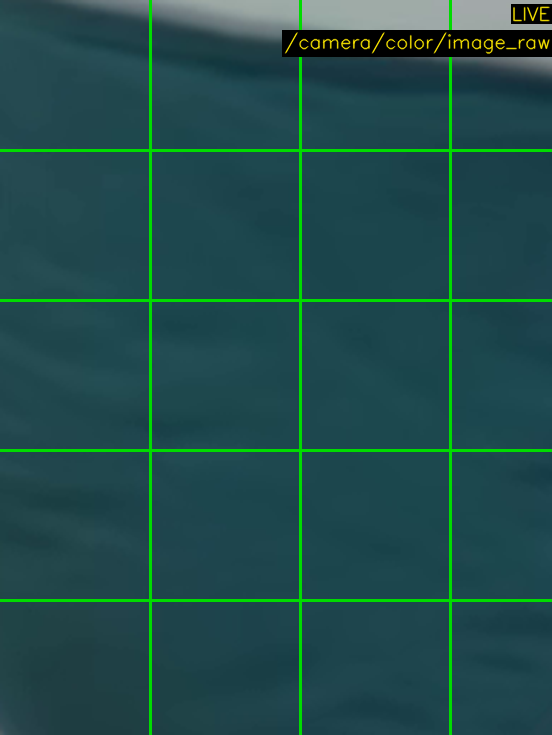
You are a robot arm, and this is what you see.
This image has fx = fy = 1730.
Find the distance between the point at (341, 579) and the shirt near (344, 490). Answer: ~1.7 inches
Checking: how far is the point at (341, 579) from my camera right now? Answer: ~21.0 inches
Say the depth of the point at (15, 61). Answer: ~19.1 inches
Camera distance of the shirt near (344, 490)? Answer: ~19.9 inches
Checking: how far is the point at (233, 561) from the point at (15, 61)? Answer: ~7.1 inches
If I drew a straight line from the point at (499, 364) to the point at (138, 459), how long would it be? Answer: ~7.0 inches
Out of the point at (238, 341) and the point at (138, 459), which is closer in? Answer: the point at (238, 341)
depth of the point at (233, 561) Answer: ~22.4 inches
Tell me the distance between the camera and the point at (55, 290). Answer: ~21.3 inches
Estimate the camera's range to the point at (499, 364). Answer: ~16.8 inches
